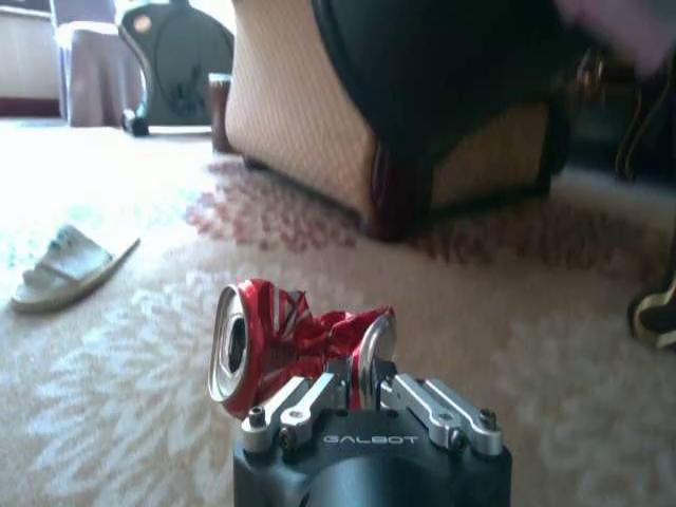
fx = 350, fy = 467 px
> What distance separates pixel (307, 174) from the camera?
Pixel (307, 174) sits about 36.6 inches away.
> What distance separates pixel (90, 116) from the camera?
Pixel (90, 116) sits about 78.0 inches away.
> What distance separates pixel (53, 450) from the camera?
Pixel (53, 450) sits about 12.8 inches away.
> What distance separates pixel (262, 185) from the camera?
Pixel (262, 185) sits about 44.9 inches away.
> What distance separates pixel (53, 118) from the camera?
Pixel (53, 118) sits about 85.8 inches away.
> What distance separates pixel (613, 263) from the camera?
Pixel (613, 263) sits about 31.0 inches away.
